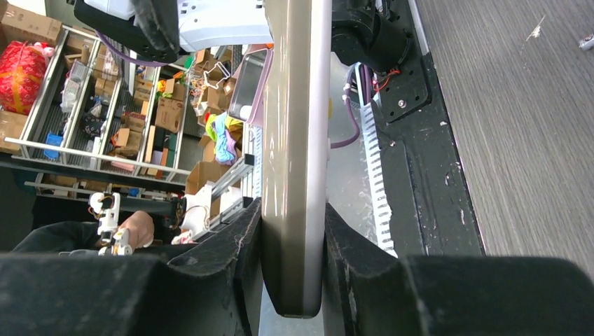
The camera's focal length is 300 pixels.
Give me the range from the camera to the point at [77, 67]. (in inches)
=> About 138.7 in.
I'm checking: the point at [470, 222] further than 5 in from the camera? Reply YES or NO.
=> YES.
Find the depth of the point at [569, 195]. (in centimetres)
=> About 24.1 cm.
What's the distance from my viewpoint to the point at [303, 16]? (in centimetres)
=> About 9.1 cm.
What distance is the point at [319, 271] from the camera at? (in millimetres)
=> About 97 mm.
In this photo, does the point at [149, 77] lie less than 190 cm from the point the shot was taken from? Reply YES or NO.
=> NO.
